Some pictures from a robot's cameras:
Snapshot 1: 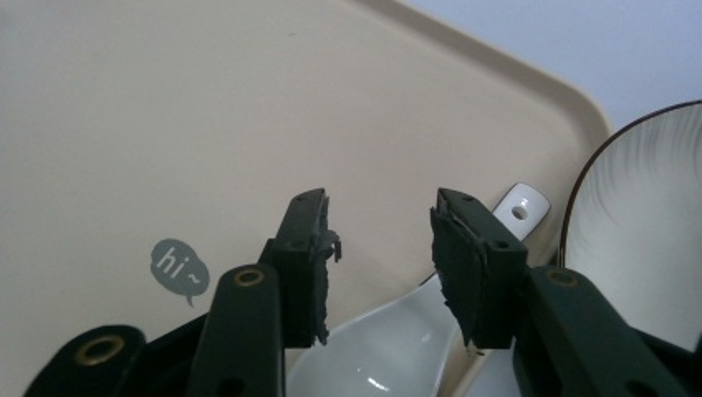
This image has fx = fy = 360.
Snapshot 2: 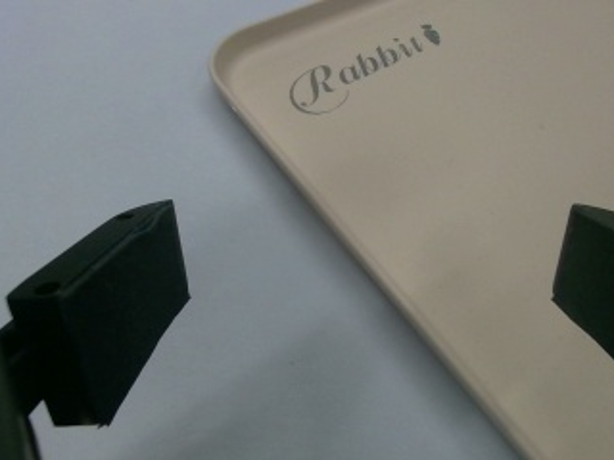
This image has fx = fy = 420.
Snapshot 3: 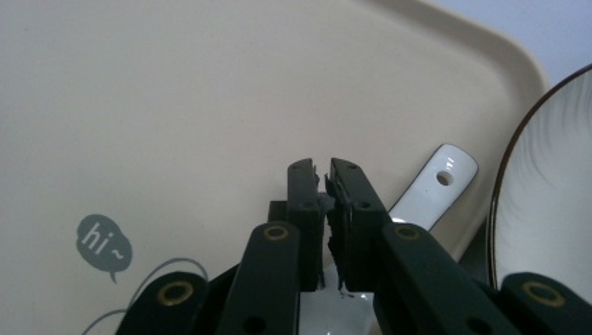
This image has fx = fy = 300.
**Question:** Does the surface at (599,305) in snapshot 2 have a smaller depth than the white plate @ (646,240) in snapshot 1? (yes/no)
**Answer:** Yes

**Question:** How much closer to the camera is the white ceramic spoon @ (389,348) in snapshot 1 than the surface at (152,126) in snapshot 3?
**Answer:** 0.025m

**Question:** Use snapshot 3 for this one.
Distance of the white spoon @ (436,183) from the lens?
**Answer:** 0.114m

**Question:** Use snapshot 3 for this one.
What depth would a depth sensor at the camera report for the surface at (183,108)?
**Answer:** 0.153m

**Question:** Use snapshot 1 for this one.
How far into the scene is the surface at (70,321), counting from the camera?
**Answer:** 0.146m

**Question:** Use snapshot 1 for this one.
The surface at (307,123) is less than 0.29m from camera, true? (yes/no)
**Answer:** Yes

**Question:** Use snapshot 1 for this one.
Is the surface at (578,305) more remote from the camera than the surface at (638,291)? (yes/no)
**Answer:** No

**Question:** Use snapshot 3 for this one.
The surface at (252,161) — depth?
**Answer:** 0.138m

